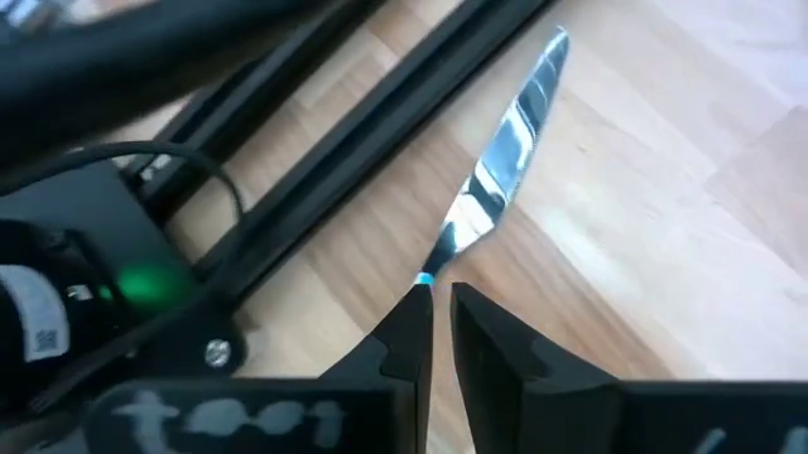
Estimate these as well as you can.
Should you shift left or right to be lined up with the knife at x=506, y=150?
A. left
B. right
B.
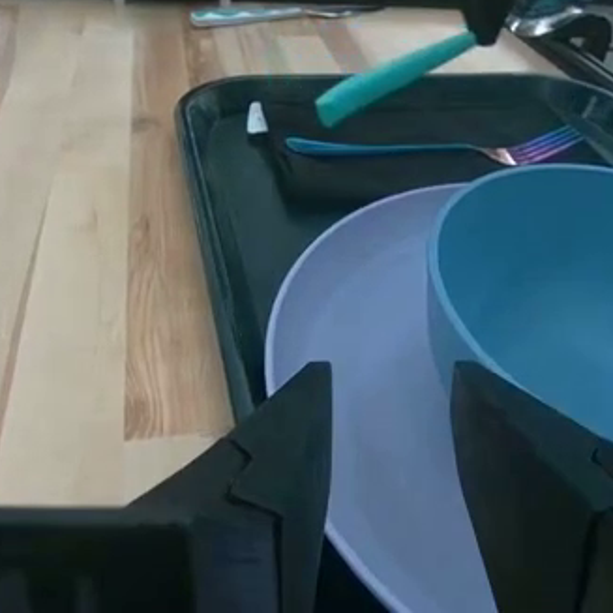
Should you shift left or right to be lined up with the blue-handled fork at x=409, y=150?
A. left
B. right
B.
